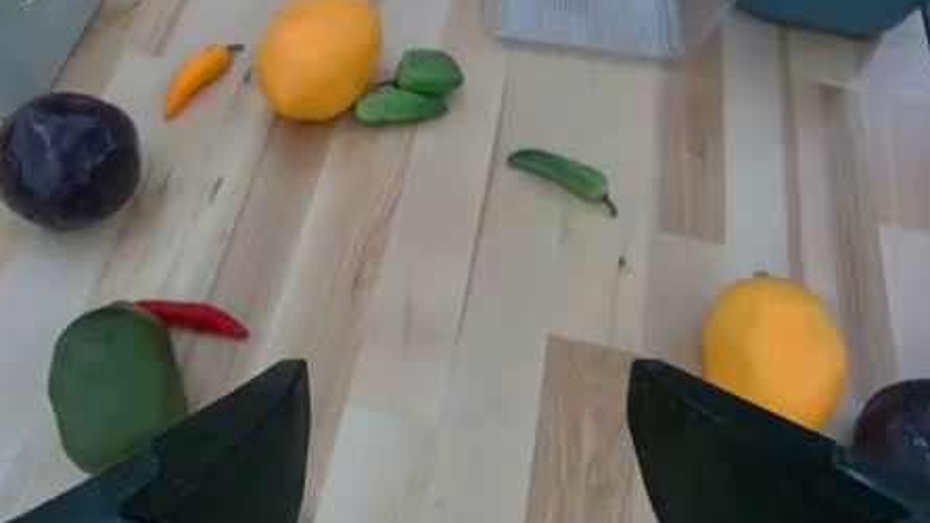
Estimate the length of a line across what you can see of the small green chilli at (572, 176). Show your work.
Physical span ≈ 5.4 cm
Opposite edges: (519, 150), (609, 195)
Span in pixels = √((609 − 519)² + (195 − 150)²) = 101 px
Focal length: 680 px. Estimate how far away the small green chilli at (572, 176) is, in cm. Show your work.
Depth = focal length × physical span ÷ span in pixels = 680 × 5.4 ÷ 101 = 36.4 cm
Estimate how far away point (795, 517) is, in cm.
6.8
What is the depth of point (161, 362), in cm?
27.3
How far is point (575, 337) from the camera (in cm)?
33.0
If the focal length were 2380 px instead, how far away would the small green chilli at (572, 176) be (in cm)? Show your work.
Depth = focal length × physical span ÷ span in pixels = 2380 × 5.4 ÷ 101 = 127.2 cm
